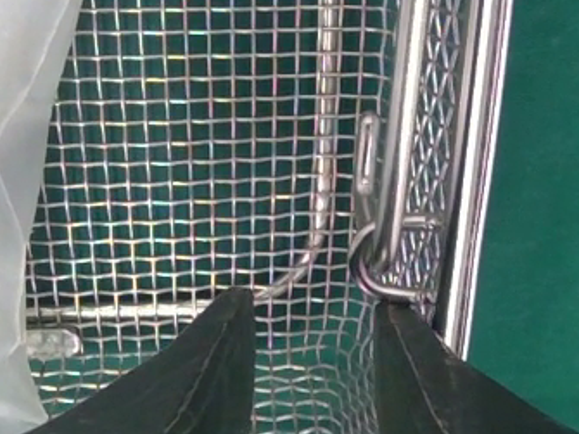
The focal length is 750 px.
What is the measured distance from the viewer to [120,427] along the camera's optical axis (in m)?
0.081

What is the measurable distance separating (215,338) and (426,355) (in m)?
0.032

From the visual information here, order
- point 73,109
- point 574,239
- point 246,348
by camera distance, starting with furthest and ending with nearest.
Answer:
point 574,239 > point 73,109 > point 246,348

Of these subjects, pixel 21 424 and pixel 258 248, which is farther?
pixel 258 248

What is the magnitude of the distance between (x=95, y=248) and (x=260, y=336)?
50mm

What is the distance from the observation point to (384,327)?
0.121 m

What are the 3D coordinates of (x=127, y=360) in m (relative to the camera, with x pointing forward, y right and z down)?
(0.209, -0.045, 0.040)

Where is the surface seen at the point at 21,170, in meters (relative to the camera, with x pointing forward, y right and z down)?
(0.152, -0.053, -0.009)

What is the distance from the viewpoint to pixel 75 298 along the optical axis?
201mm

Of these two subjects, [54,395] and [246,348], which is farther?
[54,395]

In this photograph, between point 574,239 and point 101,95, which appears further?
point 574,239

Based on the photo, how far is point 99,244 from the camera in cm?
19.6

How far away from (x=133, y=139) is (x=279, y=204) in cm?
4.0

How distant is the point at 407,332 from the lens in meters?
0.115

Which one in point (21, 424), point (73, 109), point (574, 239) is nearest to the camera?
point (21, 424)

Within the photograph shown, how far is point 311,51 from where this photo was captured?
18.2 cm

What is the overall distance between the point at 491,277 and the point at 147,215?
9.6cm

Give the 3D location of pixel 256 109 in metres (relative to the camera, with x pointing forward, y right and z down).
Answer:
(0.187, -0.008, -0.027)

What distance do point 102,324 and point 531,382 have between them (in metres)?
0.127

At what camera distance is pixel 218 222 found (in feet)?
0.645

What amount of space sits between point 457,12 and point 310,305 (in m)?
0.085

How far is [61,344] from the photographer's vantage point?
205 millimetres

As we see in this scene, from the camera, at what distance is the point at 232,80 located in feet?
0.602
